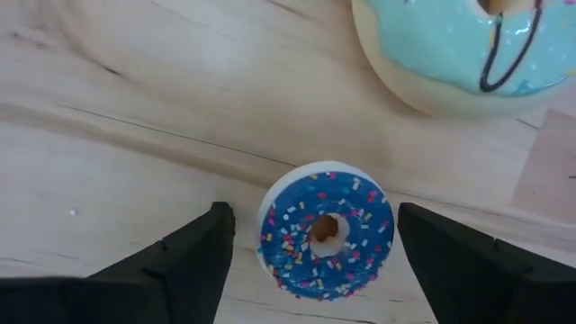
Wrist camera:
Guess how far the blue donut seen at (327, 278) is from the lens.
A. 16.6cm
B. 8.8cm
B. 8.8cm
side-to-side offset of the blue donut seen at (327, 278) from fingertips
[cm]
0.1cm right
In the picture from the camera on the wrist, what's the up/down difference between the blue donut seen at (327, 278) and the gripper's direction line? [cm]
0.7cm down
